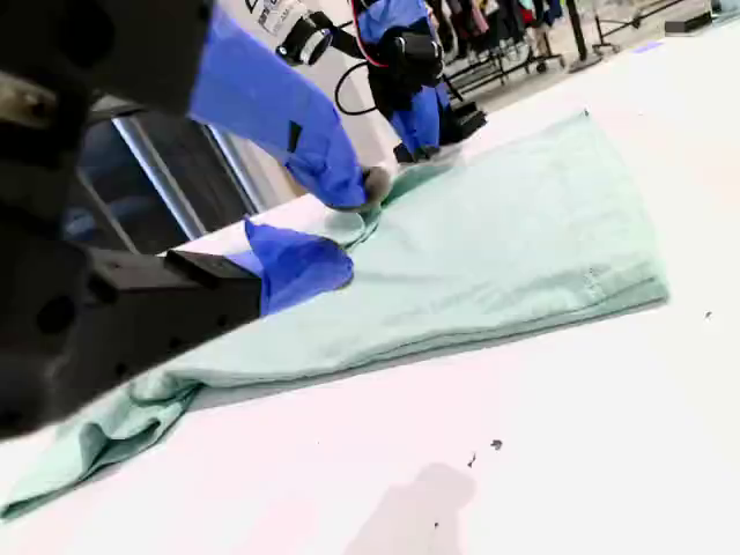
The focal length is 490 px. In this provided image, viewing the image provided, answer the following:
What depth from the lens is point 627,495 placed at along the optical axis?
0.095m

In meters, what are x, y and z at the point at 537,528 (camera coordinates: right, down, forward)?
(0.027, 0.055, 0.097)

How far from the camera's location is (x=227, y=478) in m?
0.157

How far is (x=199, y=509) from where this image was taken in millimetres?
149

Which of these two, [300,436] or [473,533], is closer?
[473,533]

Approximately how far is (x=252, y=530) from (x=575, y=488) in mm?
82

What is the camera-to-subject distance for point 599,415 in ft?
0.379

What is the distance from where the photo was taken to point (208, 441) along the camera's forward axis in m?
0.184

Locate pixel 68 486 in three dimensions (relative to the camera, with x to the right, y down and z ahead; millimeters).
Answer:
(-129, 95, 202)

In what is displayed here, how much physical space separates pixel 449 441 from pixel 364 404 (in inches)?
1.60

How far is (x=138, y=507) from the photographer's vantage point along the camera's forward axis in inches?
6.50

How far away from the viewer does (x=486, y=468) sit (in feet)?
0.378

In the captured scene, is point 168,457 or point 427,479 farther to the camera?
point 168,457

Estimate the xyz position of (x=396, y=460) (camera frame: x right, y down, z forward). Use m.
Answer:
(0.000, 0.055, 0.131)

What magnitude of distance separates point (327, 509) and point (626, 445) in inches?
2.84

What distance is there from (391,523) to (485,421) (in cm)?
3.5

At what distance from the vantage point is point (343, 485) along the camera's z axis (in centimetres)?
13.1

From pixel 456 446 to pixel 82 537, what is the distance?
129mm

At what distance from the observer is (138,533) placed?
0.499ft

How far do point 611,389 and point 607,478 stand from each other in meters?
0.027

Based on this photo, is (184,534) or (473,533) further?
(184,534)
